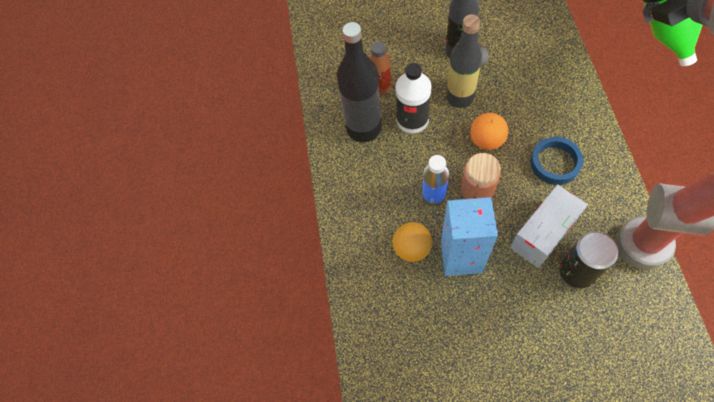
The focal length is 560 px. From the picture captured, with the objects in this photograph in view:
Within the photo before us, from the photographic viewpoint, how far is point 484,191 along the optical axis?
1.044m

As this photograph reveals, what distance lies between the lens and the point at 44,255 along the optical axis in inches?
75.39

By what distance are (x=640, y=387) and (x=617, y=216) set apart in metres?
0.313

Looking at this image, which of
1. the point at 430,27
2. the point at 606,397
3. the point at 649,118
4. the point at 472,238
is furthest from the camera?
the point at 649,118

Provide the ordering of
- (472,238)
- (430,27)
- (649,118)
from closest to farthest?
(472,238), (430,27), (649,118)

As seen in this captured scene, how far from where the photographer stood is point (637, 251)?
39.44 inches

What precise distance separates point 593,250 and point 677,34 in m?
0.482

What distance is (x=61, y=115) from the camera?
2164mm

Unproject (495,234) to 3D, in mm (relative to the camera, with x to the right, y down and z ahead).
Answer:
(216, 53, 870)

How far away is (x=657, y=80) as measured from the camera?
2.021 metres

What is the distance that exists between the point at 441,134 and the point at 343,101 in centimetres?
23.4

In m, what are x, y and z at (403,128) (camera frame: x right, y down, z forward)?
(0.098, -0.154, 1.177)

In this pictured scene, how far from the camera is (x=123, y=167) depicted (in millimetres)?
2042

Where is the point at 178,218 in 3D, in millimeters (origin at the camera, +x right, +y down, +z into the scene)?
(-621, 60, 1936)

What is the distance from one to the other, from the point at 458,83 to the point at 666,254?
19.64 inches

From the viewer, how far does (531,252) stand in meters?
1.007

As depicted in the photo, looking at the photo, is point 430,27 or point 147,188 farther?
point 147,188

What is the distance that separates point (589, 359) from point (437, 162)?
0.429m

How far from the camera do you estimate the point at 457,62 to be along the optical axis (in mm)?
1077

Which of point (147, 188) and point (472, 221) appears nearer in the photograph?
point (472, 221)

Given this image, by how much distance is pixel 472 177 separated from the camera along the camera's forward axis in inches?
40.23

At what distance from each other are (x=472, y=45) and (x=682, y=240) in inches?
45.85

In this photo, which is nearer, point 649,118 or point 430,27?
point 430,27
